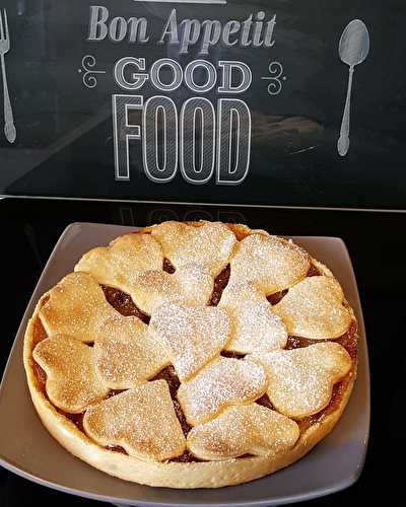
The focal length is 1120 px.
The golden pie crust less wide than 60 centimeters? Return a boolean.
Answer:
True
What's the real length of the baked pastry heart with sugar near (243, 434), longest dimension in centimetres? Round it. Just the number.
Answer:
8
